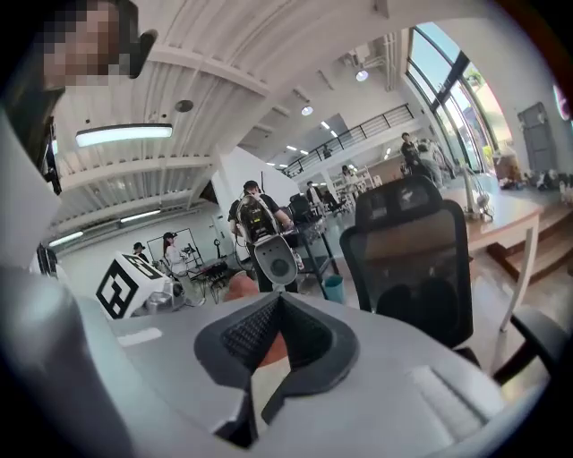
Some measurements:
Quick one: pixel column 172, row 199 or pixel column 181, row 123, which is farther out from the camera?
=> pixel column 172, row 199
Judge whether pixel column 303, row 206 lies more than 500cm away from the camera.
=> no
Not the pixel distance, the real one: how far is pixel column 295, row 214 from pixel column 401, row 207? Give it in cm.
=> 295
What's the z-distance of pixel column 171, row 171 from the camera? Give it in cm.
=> 241
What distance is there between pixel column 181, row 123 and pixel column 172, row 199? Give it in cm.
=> 259
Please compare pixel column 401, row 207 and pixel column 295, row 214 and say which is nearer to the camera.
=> pixel column 401, row 207
